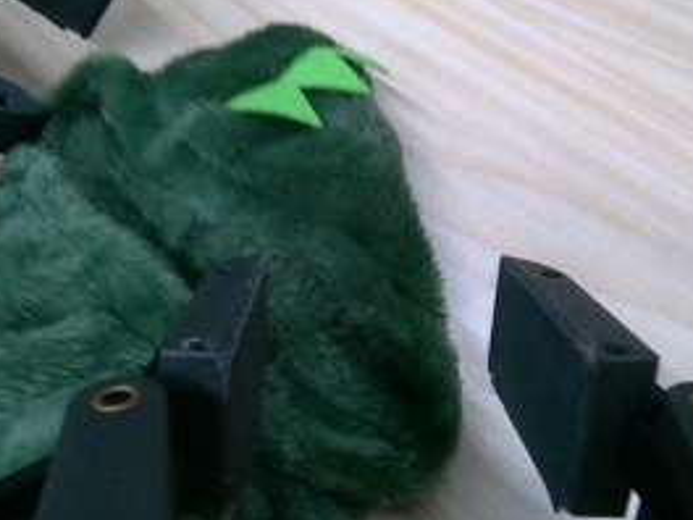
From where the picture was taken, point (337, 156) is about 114 mm away.
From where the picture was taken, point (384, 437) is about 96 mm away.
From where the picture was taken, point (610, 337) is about 72 mm away.
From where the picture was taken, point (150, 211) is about 114 mm away.
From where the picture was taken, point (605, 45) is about 181 mm away.
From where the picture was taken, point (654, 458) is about 65 mm away.
